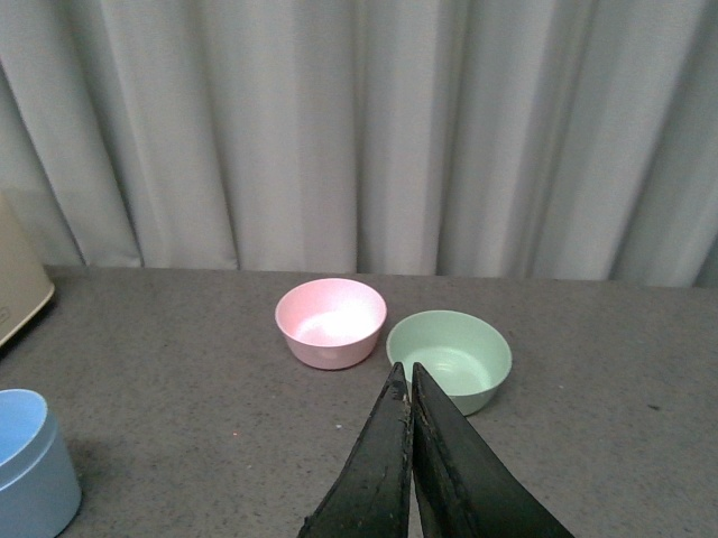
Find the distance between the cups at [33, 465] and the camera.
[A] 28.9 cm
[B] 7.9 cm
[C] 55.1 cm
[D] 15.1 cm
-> A
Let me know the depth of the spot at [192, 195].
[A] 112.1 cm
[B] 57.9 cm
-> B
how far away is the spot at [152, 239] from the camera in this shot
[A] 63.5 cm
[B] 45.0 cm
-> A
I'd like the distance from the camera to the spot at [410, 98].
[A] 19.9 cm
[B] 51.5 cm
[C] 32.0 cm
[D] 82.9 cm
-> B
